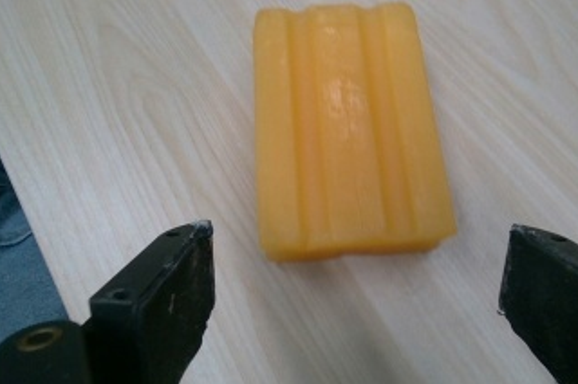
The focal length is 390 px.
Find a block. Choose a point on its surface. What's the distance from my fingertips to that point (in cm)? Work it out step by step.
Where the fingertips would meet: pixel (350, 237), depth ≈ 11.2 cm
Block: pixel (353, 175), depth ≈ 14.4 cm
Ahead = object depth − fingertip depth = 14.4 − 11.2 = 3.2 cm
Right of the fingertips ≈ 0.4 cm
Down from the fingertips ≈ -2.1 cm
Distance = √(ahead² + right² + down²) = √(3.2² + 0.4² + (-2.1)²) = 3.8 cm
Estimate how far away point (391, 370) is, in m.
0.151
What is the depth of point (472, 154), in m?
0.178
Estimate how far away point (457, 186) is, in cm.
17.4
